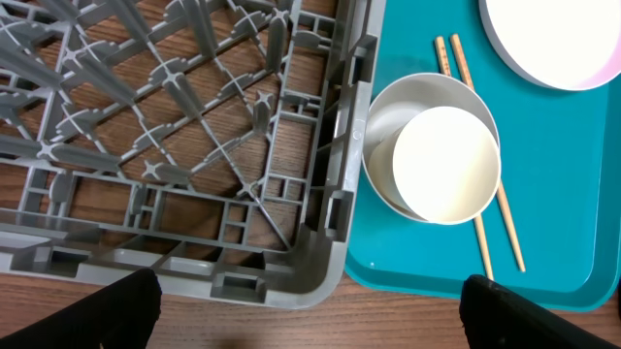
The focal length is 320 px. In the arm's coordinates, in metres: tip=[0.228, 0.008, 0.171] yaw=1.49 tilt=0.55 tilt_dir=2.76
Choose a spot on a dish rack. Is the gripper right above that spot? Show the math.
Dish rack: at (54, 246)
Spot straight below the gripper: (273, 229)
Error right in the picture: about -0.125 m
Error up in the picture: about -0.002 m
Picture right, in the arm's axes = (cos(yaw), sin(yaw)) = (cos(1.49), sin(1.49)) = (0.081, 0.997)
Picture up, in the arm's axes = (-sin(yaw), cos(yaw)) = (-0.997, 0.081)
Move = error right * picture right + error up * picture up = -0.125 * (0.081, 0.997) + (-0.002) * (-0.997, 0.081) = (-0.008, -0.125) m
New position = tip + move = (0.228, 0.008) + (-0.008, -0.125) = (0.220, -0.117) m
Length of the move = sqrt((-0.008)^2 + (-0.125)^2) = 0.125 m
Lined up (within 0.02 m)? 0.125 >= 0.02, so no
